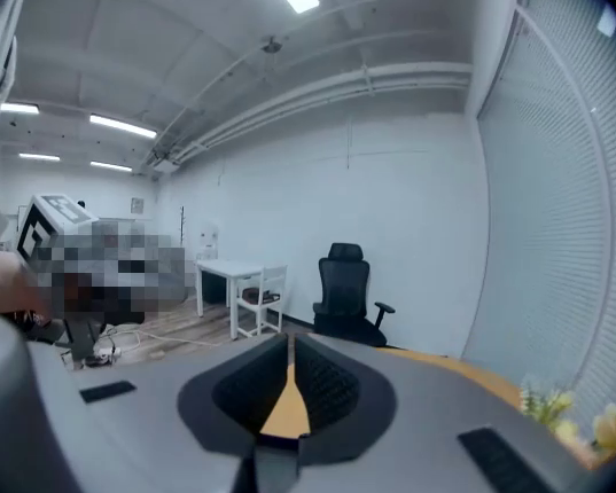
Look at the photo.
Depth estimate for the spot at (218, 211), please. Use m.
3.07 m.
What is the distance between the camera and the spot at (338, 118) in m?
I'd say 1.96 m.
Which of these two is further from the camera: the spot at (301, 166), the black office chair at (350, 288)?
The spot at (301, 166) lies farther out.
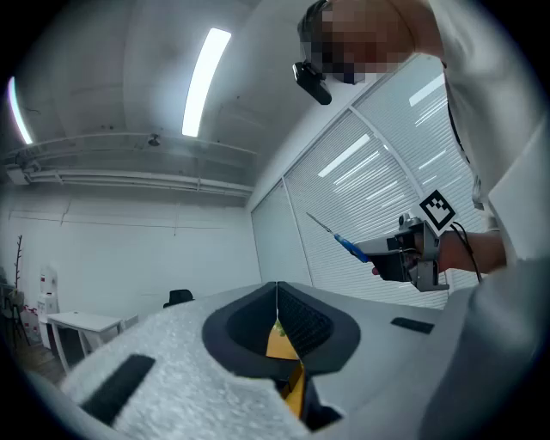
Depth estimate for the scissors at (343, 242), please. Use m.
0.21 m.
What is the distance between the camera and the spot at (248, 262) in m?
I'd say 2.27 m.
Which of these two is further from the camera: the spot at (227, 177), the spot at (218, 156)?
The spot at (227, 177) lies farther out.
